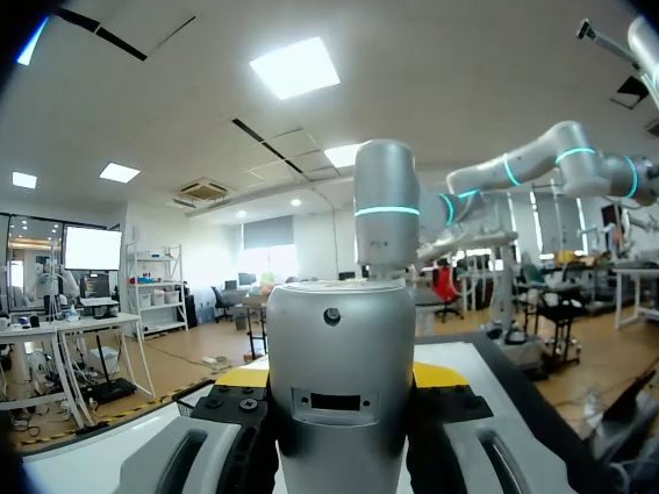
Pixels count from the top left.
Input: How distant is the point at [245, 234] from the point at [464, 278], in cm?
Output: 482.2 centimetres
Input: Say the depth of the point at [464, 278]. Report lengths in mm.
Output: 4202 millimetres
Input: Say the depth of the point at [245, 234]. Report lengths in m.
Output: 5.543 metres
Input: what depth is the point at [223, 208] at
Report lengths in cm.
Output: 477.8 centimetres
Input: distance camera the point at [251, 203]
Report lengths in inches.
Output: 186.5 inches
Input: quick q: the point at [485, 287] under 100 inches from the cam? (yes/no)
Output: no
